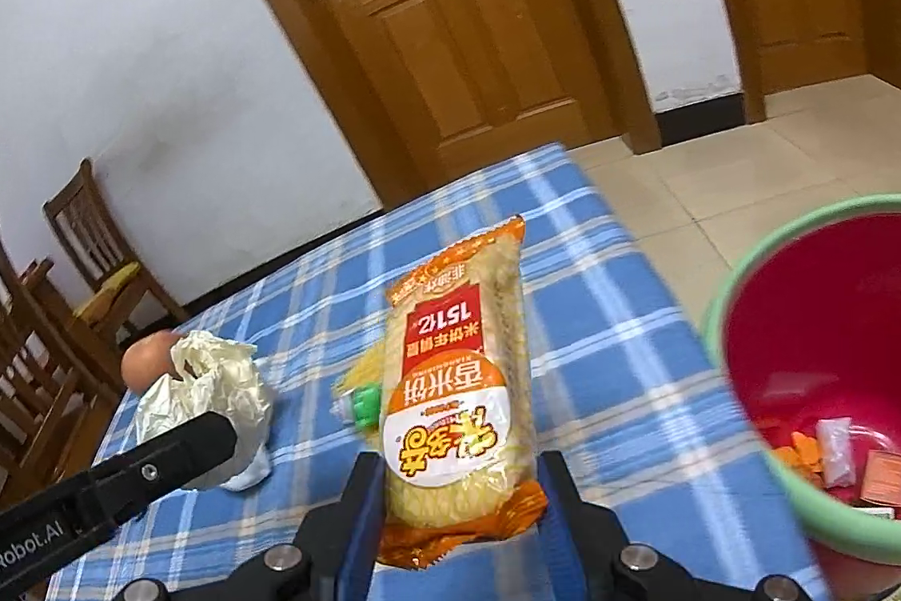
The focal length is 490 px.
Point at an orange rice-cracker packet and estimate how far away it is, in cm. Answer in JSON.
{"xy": [457, 434], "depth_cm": 11.4}
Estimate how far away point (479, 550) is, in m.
0.194
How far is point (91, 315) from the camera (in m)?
1.367
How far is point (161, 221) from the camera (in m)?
1.627
